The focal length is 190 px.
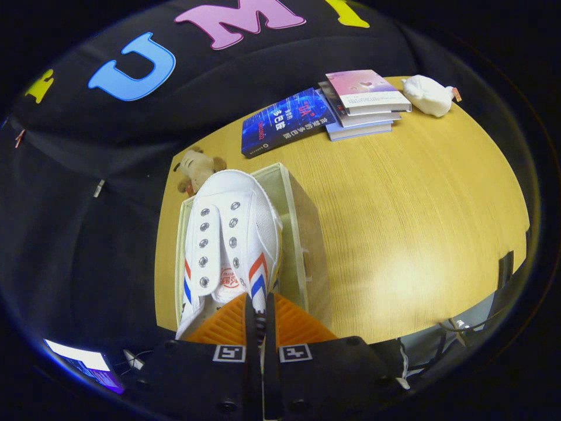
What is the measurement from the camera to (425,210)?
0.947 ft

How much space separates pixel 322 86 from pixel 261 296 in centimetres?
62.2

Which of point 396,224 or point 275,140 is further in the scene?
point 275,140

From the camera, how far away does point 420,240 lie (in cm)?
27.4

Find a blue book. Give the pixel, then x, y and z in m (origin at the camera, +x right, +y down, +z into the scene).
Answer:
[286,121], at (0.021, -0.264, 0.450)

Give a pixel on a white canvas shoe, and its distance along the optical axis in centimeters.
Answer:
(234, 240), 14.2 centimeters

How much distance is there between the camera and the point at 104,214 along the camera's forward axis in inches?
27.55

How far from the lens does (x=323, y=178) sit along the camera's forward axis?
414mm

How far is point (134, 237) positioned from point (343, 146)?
1.090 meters

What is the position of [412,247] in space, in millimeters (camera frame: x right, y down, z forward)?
(238, 70, 277)

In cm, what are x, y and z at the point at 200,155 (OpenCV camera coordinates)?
(-25.8, -20.9, 56.7)

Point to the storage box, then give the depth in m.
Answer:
(301, 216), 0.226 m

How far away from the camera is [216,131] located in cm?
72.1

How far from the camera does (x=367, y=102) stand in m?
0.329

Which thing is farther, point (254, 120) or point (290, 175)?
point (254, 120)

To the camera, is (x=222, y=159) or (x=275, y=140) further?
(x=222, y=159)

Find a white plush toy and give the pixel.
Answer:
(429, 95)

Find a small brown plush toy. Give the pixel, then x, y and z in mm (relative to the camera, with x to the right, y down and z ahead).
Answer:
(197,168), at (-246, -148, 529)

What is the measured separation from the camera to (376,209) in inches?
13.28

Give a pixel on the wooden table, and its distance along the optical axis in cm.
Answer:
(409, 234), 28.9 cm

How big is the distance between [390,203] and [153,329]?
3.810 feet

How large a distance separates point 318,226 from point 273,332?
10.24 inches

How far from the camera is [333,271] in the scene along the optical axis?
322 millimetres
